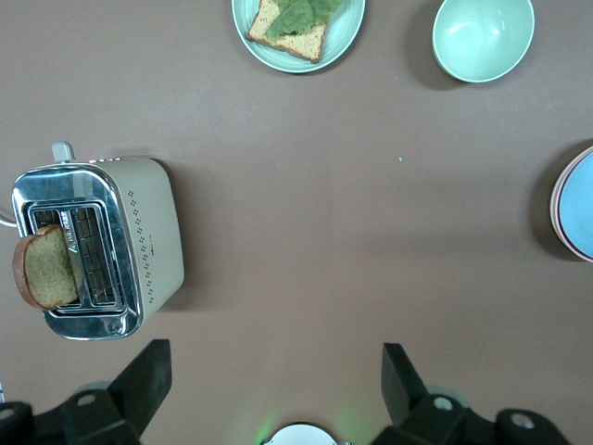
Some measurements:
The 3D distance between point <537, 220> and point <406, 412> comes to 60 centimetres.
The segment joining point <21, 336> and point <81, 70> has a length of 54 centimetres.
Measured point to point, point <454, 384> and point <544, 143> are 45 centimetres apart.
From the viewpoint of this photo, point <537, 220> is 59 centimetres away.
